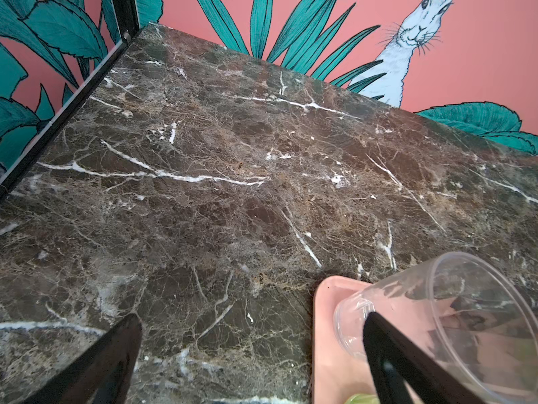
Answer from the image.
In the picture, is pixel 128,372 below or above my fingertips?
below

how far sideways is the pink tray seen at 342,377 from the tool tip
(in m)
0.099 to the right

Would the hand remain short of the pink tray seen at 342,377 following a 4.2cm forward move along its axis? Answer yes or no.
yes

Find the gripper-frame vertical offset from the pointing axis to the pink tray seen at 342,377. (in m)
0.177 down

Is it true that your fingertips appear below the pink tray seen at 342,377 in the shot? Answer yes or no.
no

